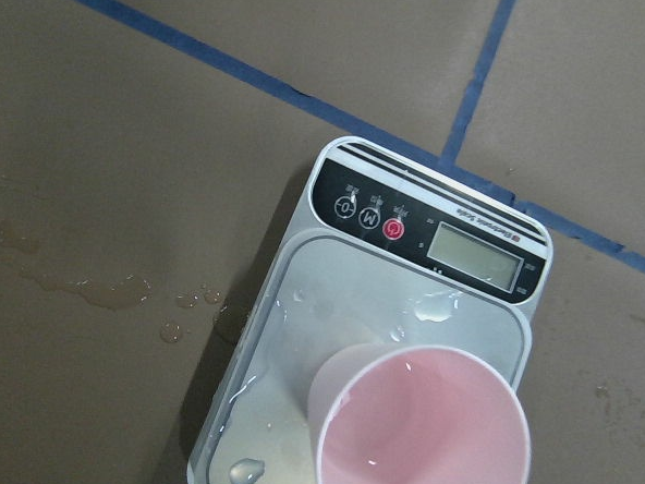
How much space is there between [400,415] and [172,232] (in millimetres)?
163

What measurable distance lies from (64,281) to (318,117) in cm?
16.8

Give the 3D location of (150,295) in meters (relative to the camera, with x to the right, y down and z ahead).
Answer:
(-0.094, 0.030, 0.278)

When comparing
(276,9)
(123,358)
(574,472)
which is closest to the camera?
(123,358)

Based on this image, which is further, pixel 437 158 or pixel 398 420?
pixel 437 158

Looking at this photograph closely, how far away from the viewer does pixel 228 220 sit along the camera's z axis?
0.288m

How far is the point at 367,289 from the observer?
0.285 meters

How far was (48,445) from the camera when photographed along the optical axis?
26.6 cm

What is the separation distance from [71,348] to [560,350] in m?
0.292

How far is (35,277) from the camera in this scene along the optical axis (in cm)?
26.9

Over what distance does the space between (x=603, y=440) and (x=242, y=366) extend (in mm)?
241

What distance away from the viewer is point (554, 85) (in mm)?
335

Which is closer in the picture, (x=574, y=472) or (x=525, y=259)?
(x=525, y=259)

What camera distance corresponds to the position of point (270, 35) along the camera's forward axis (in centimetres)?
29.8

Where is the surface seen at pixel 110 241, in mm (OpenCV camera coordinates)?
(-115, 0, 276)

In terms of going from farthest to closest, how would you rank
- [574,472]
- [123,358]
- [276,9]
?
[574,472]
[276,9]
[123,358]

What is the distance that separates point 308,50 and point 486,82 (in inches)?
4.60

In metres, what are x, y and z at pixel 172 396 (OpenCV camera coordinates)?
(-0.082, 0.084, 0.278)

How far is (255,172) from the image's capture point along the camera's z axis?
29.2 cm

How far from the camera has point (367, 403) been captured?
0.923ft

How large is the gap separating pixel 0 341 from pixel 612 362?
0.366 m

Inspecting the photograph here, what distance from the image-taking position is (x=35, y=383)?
0.266m
